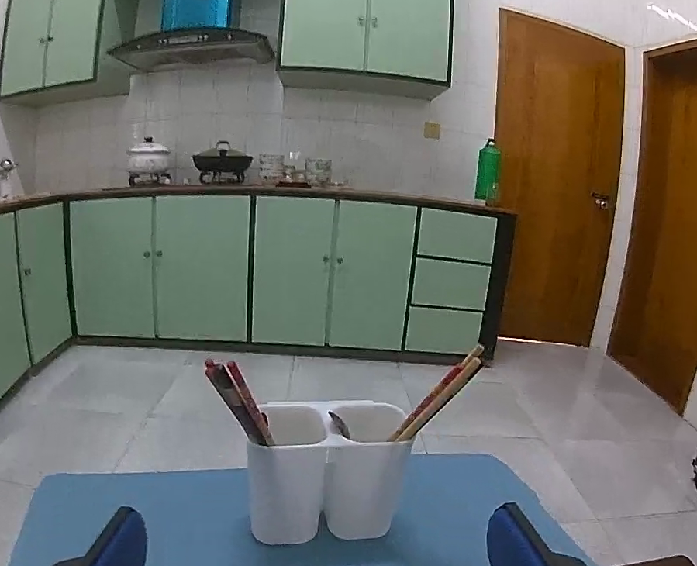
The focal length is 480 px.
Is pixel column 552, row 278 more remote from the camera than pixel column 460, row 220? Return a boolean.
true
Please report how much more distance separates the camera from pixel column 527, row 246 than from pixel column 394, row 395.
0.79 metres
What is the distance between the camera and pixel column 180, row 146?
2.43 metres
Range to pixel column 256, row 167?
2.29 metres
